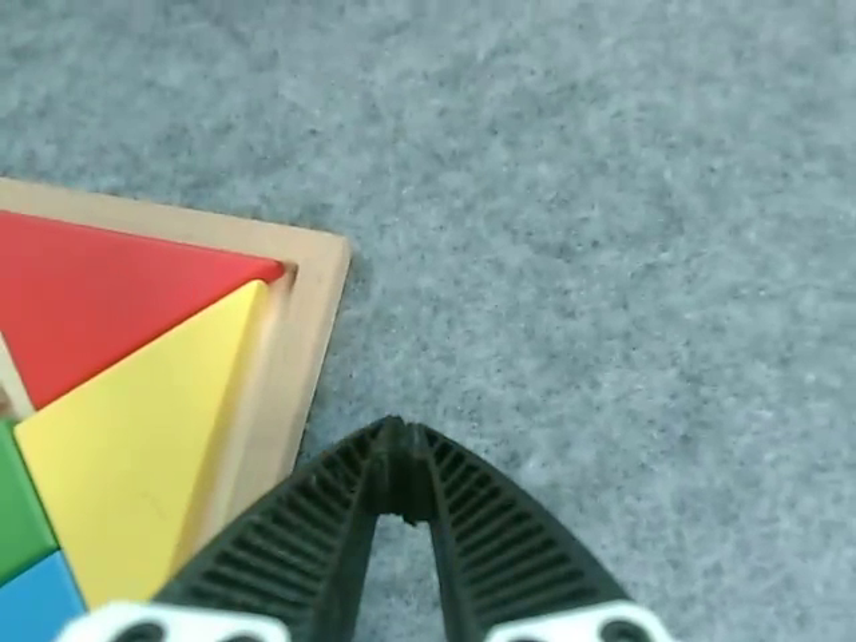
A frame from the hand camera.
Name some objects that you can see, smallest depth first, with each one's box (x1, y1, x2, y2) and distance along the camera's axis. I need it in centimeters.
blue block: [0, 551, 86, 642]; 13.0 cm
green block: [0, 420, 58, 586]; 13.5 cm
yellow triangle block: [15, 281, 268, 609]; 13.9 cm
wooden puzzle tray: [0, 178, 349, 558]; 14.0 cm
red triangle block: [0, 211, 284, 409]; 15.1 cm

